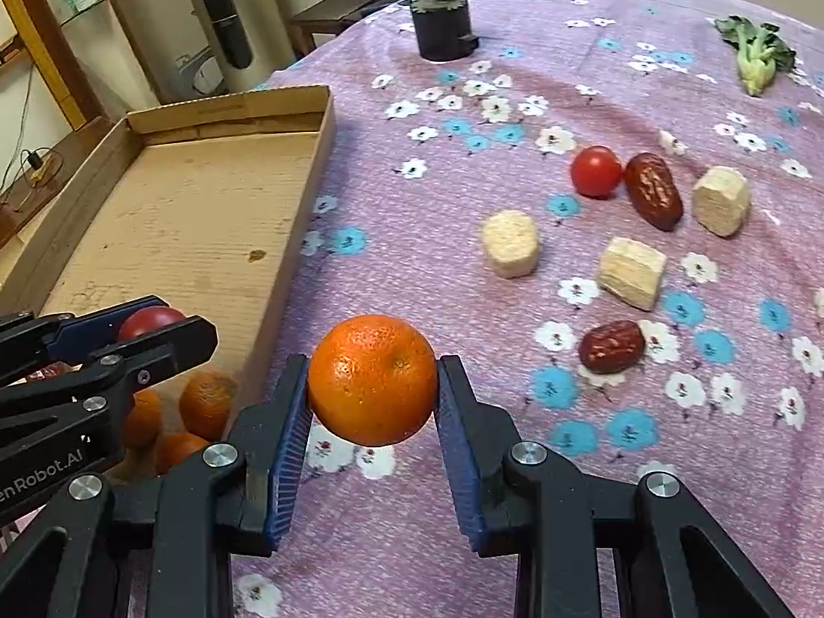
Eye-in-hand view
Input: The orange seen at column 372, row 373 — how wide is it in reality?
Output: Close to 3.2 centimetres.
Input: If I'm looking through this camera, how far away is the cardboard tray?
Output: Roughly 32.2 centimetres.
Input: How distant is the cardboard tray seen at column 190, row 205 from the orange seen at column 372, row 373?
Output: Straight line: 26.3 centimetres.
